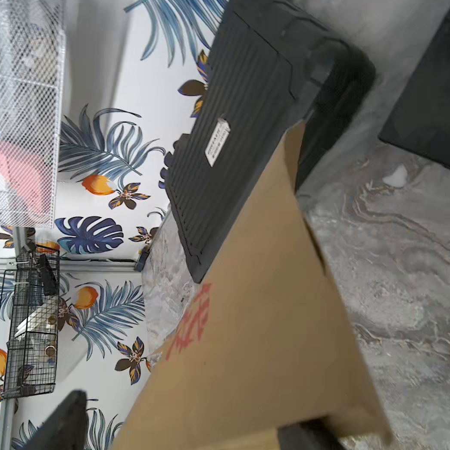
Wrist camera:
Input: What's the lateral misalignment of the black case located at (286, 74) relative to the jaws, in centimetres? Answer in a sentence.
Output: The side-to-side move that centers the gripper on the black case located at (286, 74) is 11.2 cm to the right.
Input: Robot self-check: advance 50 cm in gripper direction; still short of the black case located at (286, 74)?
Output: No.
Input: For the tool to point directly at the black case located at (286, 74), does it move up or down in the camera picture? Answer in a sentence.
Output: In the wrist camera frame, the gripper points at the black case located at (286, 74) by going up.
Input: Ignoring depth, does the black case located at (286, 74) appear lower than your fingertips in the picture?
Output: No.
